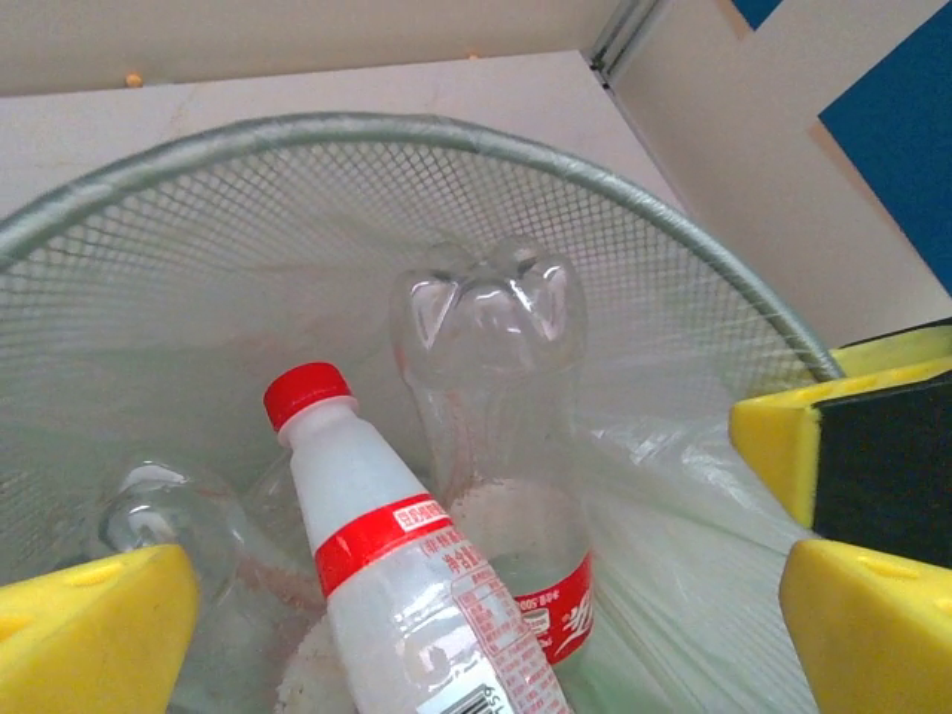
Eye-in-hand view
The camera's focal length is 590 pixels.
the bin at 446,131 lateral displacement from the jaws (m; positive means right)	-0.011
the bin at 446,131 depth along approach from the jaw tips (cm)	10.8
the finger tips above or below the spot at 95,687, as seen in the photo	above
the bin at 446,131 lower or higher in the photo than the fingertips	higher
